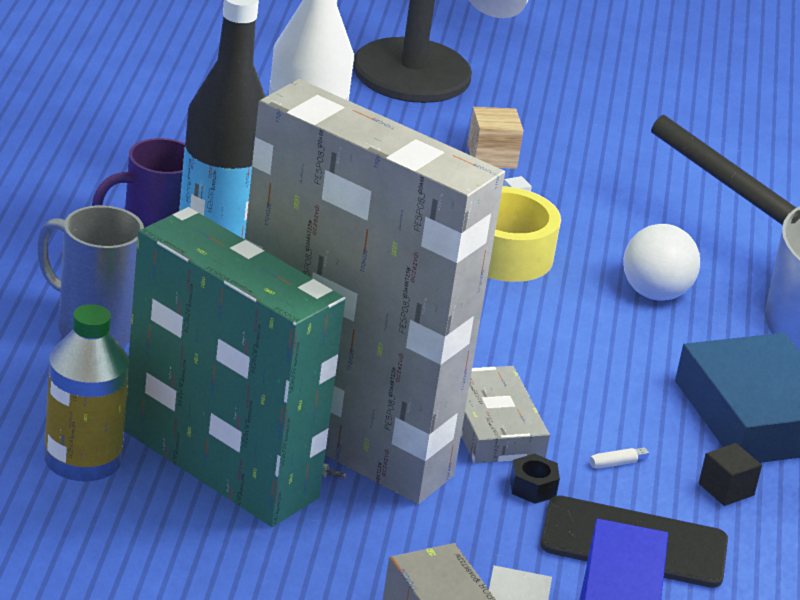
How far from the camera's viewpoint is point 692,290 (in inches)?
95.10

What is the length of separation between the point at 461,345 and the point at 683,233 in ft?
1.388

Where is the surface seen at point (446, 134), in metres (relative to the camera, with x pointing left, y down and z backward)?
(-0.049, -0.175, -2.615)

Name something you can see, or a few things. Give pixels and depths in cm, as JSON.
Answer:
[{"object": "cube", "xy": [495, 136], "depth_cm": 254.7}, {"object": "block", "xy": [730, 474], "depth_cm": 211.2}]

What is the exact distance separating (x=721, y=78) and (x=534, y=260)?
522mm

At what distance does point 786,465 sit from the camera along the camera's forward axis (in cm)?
219.2

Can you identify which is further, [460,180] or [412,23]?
[412,23]

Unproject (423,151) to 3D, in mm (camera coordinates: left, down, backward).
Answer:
(-19, -118, -1962)

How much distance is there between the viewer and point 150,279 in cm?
201.6

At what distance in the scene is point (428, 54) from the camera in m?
2.731

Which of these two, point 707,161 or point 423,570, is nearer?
point 423,570

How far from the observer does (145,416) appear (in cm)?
208.7

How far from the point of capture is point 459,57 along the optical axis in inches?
107.64

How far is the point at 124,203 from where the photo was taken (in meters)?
2.422

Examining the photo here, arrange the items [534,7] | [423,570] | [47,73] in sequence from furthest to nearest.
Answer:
[534,7] → [47,73] → [423,570]

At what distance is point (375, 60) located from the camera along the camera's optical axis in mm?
2704

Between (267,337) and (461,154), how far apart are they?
0.212 metres

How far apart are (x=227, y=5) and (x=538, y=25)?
77.2cm
